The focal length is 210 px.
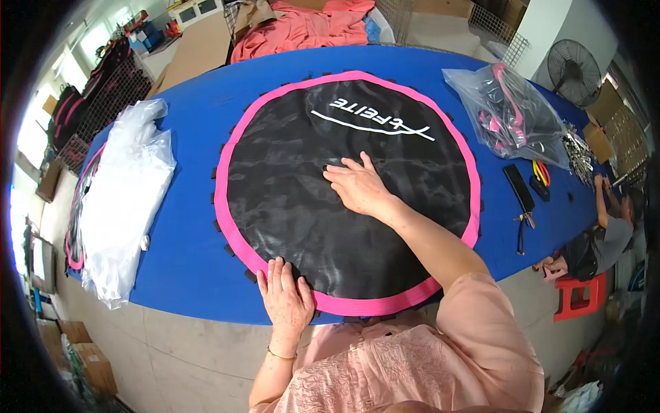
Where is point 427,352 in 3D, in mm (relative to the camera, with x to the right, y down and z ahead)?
(119, 195, 211)

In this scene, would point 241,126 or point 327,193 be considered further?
point 241,126

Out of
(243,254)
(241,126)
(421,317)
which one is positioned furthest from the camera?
(241,126)

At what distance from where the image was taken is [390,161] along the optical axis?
0.521 m

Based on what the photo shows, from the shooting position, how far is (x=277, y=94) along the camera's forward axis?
0.587 meters

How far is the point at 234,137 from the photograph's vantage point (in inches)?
21.30

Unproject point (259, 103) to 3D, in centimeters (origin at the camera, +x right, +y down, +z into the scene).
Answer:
(-24.7, -31.9, 57.8)

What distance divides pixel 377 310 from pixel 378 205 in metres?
0.218

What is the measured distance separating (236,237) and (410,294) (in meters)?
0.404

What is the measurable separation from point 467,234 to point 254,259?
0.486 metres

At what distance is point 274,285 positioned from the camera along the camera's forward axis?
0.382 meters

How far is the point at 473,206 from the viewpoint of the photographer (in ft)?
1.523

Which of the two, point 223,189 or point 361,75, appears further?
point 361,75

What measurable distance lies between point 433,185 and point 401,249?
0.178 meters

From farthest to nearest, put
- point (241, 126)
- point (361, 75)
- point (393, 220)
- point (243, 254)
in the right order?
point (361, 75), point (241, 126), point (243, 254), point (393, 220)

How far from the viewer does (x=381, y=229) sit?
0.448m

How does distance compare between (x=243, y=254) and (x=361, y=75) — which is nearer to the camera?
(x=243, y=254)

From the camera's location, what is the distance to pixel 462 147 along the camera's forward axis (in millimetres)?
540

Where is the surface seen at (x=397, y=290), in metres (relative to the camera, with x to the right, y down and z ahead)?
(0.124, 0.179, 0.406)

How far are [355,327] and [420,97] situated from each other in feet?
2.253

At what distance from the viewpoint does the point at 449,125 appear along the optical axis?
564 mm

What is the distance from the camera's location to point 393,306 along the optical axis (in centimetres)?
39.6

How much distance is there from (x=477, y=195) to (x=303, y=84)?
62.3 cm
